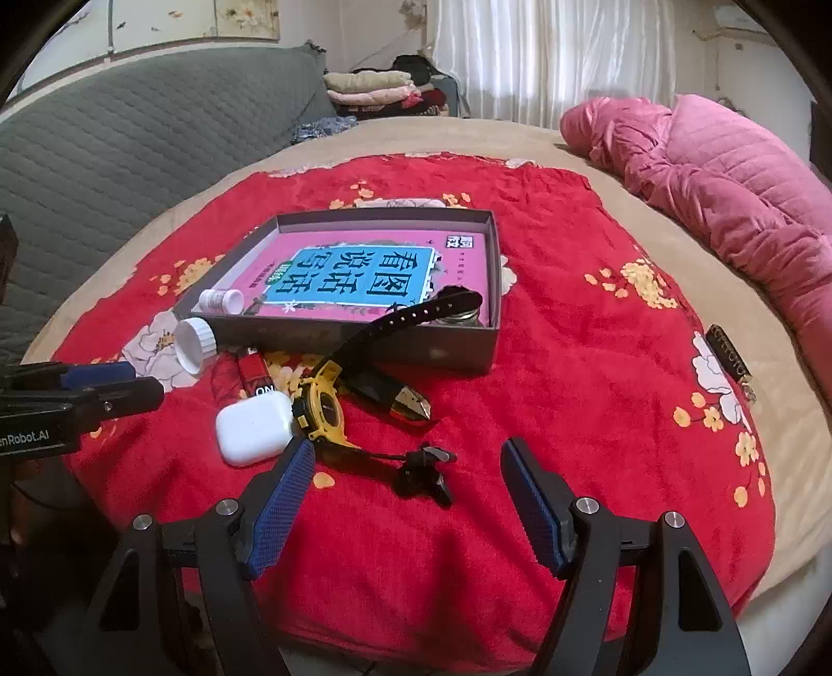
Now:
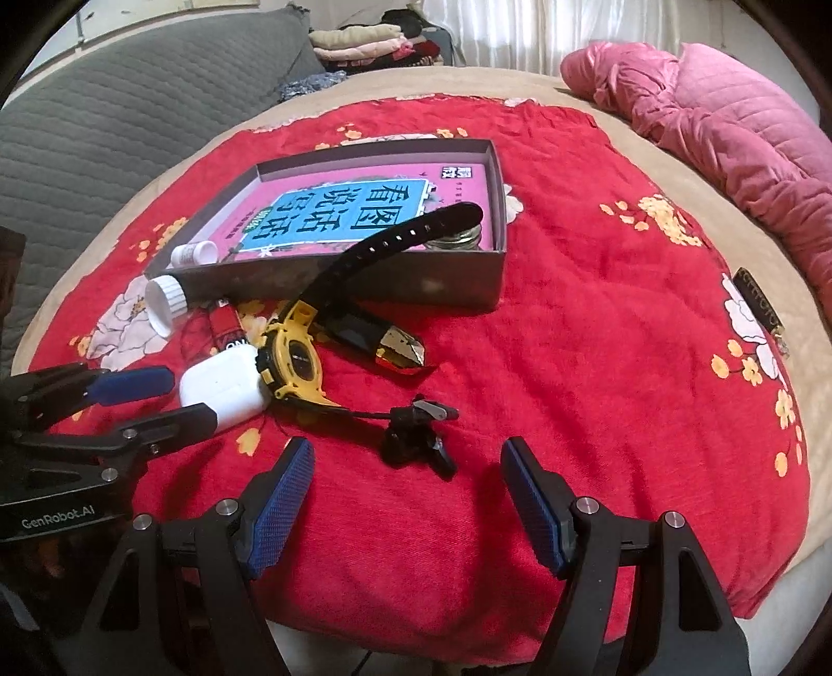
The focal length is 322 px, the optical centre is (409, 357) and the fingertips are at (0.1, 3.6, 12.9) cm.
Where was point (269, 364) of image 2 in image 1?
[304, 412]
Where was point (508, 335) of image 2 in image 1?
[498, 394]
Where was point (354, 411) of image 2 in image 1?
[373, 453]
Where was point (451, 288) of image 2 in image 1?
[453, 356]
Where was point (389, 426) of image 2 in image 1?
[403, 465]
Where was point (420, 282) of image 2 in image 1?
[428, 350]
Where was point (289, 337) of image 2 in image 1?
[320, 389]
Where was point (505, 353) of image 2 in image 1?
[495, 409]
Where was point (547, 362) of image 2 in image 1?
[528, 416]
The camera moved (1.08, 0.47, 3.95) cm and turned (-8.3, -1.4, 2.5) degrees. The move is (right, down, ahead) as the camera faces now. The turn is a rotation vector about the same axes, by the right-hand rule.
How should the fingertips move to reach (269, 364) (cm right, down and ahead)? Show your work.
In image 1: (304, 412)
Lens distortion: too large to triangulate
Depth ≈ 14.3 cm
Right of the camera ≈ -6.7 cm
Down from the camera ≈ 0.4 cm
From the fingertips = (right, down, depth) - fingertips = (-6.7, 0.4, 14.3) - (0.1, 3.6, 12.9) = (-6.8, -3.2, 1.4) cm
If I closed now, would that point be between the fingertips? no
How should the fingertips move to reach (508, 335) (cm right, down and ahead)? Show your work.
In image 1: (498, 394)
Lens distortion: small
Without the rotation = (498, 394) rotated by (8.3, 1.4, -2.5) degrees = (507, 343)
Disparity in y = 343 - 335 = 8 px, too small to triangulate
Depth ≈ 17.2 cm
Right of the camera ≈ 5.5 cm
Down from the camera ≈ -1.2 cm
From the fingertips = (right, down, depth) - fingertips = (5.5, -1.2, 17.2) - (0.1, 3.6, 12.9) = (5.4, -4.8, 4.3) cm
If I closed now, would that point be between the fingertips? no
